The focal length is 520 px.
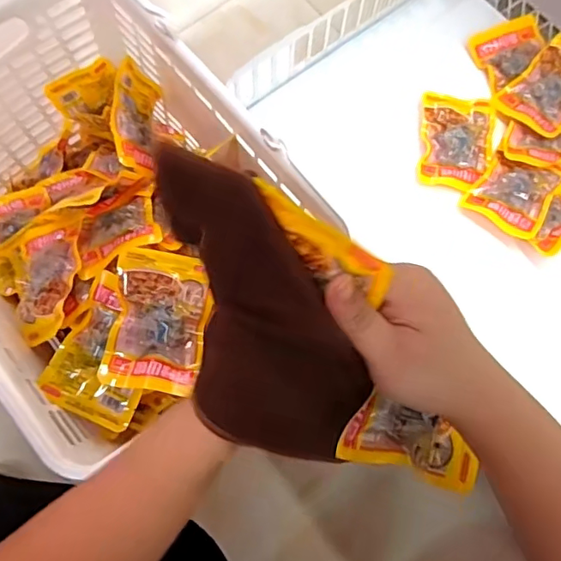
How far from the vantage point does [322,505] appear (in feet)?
1.96

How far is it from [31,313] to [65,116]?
27.4 cm

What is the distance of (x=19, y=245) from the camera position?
521 mm

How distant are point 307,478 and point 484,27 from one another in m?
0.58

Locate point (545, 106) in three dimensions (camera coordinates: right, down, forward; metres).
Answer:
(0.294, -0.193, 0.582)

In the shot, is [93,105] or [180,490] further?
[93,105]

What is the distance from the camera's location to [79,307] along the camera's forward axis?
466 millimetres

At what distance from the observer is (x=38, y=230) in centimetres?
51.5

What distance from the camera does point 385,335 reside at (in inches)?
9.69

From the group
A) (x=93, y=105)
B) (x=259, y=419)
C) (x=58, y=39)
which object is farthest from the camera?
(x=93, y=105)

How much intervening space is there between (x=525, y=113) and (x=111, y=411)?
21.09 inches

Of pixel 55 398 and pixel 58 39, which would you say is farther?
pixel 58 39

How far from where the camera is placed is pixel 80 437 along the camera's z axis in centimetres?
44.2

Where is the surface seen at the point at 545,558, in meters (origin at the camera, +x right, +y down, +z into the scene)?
(0.141, 0.148, 0.277)

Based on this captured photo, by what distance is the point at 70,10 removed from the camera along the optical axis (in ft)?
1.78

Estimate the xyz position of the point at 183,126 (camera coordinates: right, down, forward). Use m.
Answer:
(-0.112, -0.178, 0.605)

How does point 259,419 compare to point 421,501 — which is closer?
point 259,419

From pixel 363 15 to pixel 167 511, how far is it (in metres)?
0.56

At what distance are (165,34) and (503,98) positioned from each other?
15.16 inches

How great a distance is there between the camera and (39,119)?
614mm

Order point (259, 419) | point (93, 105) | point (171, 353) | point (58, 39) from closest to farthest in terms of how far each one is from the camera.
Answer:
point (259, 419) → point (171, 353) → point (58, 39) → point (93, 105)

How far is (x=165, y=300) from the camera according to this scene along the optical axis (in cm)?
43.9

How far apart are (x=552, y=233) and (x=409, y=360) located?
383 mm
